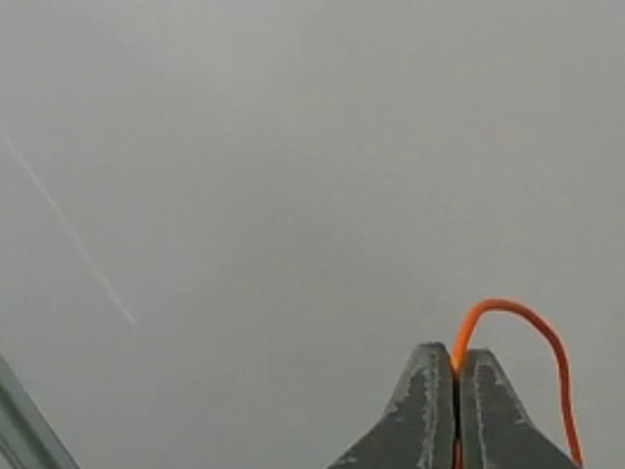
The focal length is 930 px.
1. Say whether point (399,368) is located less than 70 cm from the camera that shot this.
Yes.
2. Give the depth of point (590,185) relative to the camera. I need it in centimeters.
23.5 cm from the camera.
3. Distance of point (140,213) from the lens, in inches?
I'd estimate 16.1 in.
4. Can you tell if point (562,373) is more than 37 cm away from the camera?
No.
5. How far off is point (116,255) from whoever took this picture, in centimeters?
44.7 cm or so.
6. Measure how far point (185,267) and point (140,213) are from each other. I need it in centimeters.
Just about 2.9 cm.
